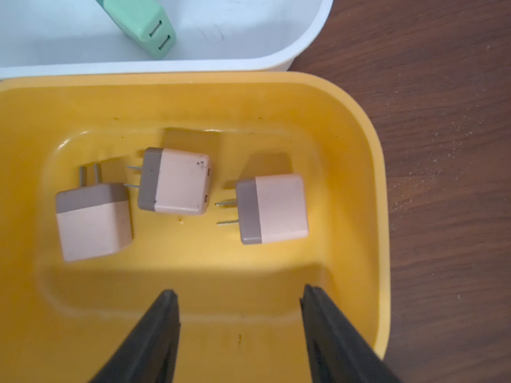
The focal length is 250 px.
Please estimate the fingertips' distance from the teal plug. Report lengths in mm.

182mm

